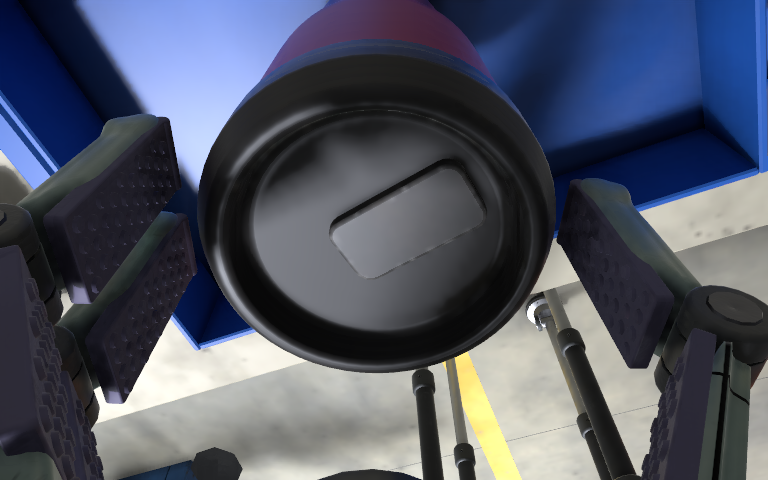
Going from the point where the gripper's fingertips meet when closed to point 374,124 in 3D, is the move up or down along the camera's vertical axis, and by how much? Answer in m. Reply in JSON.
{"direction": "up", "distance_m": 0.020}

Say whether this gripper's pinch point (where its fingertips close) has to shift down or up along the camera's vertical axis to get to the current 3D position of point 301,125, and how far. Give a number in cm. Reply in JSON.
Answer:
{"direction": "up", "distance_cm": 1.8}

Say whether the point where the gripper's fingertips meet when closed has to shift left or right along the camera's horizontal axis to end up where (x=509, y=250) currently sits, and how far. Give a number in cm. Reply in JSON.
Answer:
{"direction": "right", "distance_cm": 3.1}

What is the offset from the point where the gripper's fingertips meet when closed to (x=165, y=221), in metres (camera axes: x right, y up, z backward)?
(-0.052, 0.000, -0.002)

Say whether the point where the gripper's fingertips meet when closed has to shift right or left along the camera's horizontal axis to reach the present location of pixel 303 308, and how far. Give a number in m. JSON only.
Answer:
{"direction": "left", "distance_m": 0.018}

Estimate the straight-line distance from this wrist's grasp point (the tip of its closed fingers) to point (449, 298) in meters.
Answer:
0.027

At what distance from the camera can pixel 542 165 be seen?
0.114m

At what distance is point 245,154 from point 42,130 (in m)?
0.186

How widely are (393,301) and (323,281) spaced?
0.018 metres

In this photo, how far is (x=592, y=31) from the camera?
26.2cm

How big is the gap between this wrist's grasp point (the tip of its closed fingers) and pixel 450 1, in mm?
166

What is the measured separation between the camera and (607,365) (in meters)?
1.587

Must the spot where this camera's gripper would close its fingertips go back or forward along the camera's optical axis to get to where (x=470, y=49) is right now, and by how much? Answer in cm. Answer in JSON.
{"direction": "forward", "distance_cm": 1.9}

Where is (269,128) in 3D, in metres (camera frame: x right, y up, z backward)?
(-0.022, 0.021, -0.104)

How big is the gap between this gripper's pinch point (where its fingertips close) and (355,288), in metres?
0.017

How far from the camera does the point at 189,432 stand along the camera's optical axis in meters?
1.737

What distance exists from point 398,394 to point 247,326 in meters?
1.418

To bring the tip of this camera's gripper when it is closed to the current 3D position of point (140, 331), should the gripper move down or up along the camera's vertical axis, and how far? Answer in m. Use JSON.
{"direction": "down", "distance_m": 0.024}

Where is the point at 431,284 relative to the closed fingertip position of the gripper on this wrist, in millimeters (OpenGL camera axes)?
(14, -15, -2)

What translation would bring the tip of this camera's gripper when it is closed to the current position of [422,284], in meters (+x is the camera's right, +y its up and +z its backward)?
(0.012, -0.015, -0.002)
